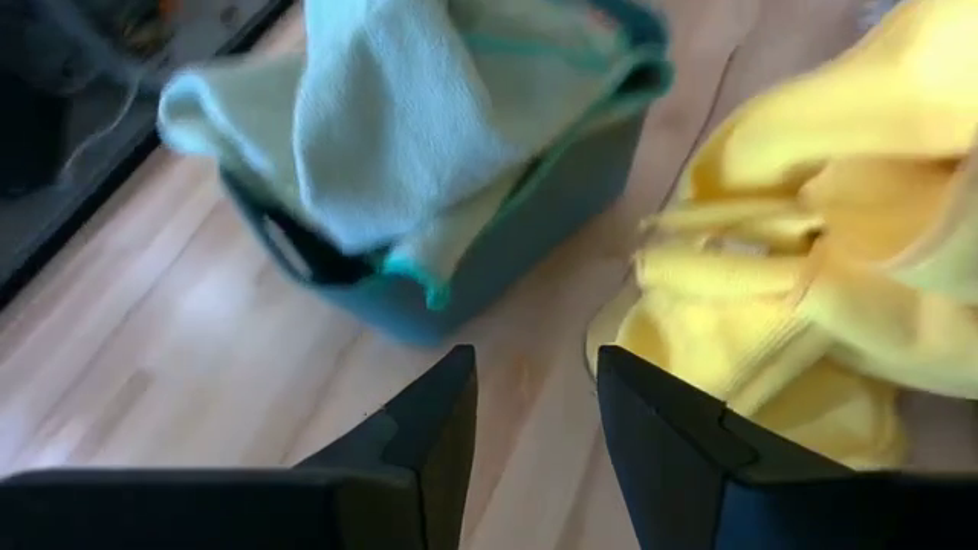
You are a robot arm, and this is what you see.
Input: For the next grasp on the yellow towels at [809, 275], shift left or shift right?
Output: Right for the yellow towels at [809, 275].
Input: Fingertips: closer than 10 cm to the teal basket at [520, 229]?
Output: no
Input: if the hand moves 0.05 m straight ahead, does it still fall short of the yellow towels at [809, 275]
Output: yes
